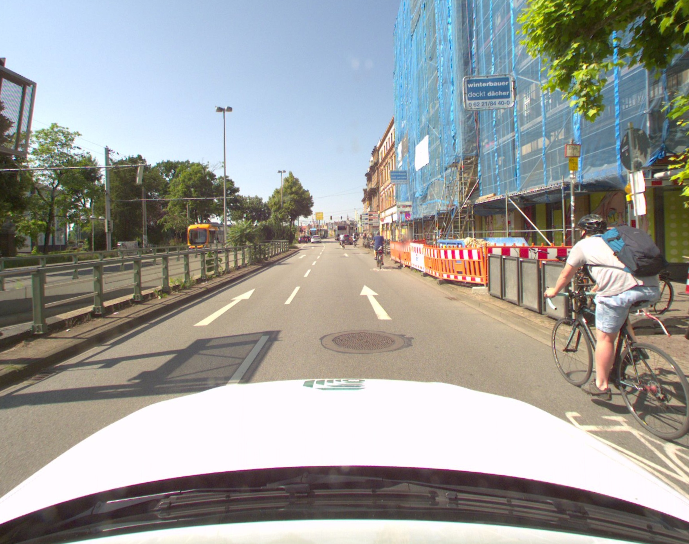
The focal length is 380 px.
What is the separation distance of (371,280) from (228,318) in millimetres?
6864

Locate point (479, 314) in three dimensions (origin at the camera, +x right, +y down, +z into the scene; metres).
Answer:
(2.61, 0.80, 7.65)

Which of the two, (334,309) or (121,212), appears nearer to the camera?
(334,309)

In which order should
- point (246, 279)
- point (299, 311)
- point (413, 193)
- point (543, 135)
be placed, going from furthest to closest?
1. point (413, 193)
2. point (246, 279)
3. point (543, 135)
4. point (299, 311)

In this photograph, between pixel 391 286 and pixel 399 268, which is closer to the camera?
pixel 391 286

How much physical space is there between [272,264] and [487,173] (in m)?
13.1

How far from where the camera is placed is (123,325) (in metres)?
6.93

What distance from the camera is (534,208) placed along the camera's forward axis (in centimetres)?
1575

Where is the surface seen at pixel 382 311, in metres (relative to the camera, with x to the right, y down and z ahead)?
(0.74, 0.77, 7.78)

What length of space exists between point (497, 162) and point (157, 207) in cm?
5063

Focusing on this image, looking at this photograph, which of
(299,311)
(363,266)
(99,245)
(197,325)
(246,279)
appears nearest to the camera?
(197,325)

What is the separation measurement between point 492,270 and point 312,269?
1009 cm

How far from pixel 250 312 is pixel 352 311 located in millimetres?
2169

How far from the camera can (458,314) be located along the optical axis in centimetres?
766

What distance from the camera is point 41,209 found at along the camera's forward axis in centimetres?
5059

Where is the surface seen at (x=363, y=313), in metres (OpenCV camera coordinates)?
(0.36, 0.79, 7.60)

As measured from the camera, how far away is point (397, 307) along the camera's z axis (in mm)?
8269

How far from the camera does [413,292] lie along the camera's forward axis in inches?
422

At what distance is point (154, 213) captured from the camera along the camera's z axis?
4494 centimetres

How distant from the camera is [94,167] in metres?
18.1

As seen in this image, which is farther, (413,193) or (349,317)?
(413,193)

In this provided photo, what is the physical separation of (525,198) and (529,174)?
3.39 ft

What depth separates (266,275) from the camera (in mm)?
16161
